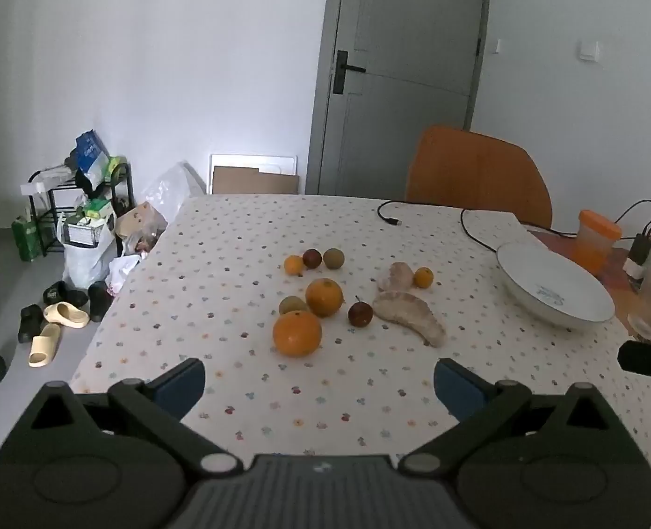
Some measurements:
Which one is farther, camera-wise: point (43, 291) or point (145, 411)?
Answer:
point (43, 291)
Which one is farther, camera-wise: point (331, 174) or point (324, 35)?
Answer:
point (331, 174)
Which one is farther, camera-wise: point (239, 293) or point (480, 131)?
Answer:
point (480, 131)
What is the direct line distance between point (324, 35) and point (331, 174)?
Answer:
0.78 metres
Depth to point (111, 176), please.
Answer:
1.55 metres
